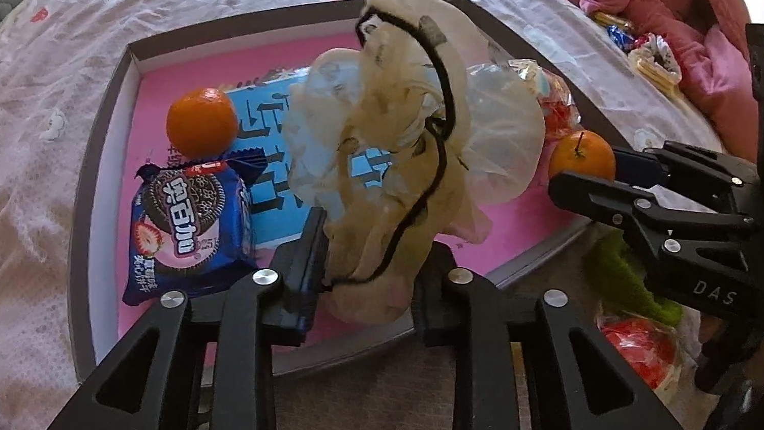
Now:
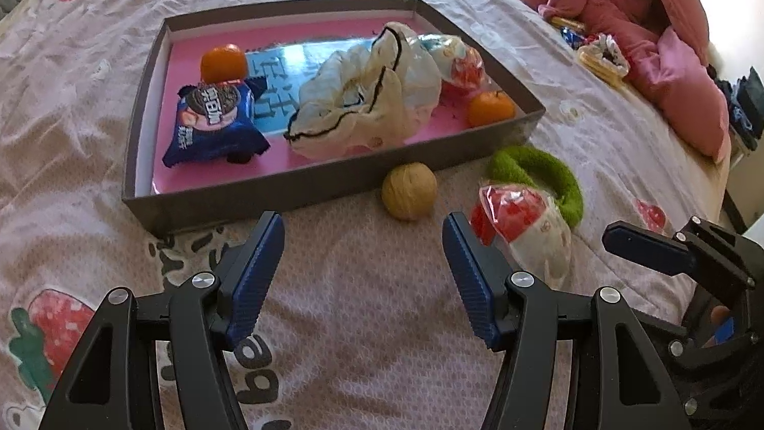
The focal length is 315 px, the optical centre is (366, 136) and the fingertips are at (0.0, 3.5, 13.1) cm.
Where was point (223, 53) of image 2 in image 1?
[197, 105]
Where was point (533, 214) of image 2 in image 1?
[660, 375]
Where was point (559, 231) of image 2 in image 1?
[676, 380]
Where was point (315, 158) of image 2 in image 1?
[362, 321]
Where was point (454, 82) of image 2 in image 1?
[542, 135]
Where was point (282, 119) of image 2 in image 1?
[294, 216]
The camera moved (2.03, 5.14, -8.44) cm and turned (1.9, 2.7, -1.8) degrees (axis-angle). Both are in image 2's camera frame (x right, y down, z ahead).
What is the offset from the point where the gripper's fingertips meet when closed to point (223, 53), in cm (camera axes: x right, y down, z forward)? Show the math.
In image 1: (197, 105)
Lens distortion: too large to triangulate
Depth by eye ≈ 22.0 cm
Right of the camera ≈ -11.1 cm
Down from the camera ≈ -6.4 cm
From the fingertips = (right, down, depth) - fingertips = (-11.1, -6.4, 22.0) - (0.0, 3.5, 13.1) = (-11.1, -9.9, 8.9) cm
Between the fingers? no
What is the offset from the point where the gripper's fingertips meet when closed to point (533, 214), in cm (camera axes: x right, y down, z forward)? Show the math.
In image 1: (660, 375)
Lens distortion: too large to triangulate
Depth by eye ≈ 13.2 cm
Right of the camera ≈ 8.0 cm
Down from the camera ≈ 3.7 cm
From the fingertips = (right, down, depth) - fingertips = (8.0, 3.7, 13.2) - (0.0, 3.5, 13.1) = (8.0, 0.2, 0.1) cm
Between the fingers? no
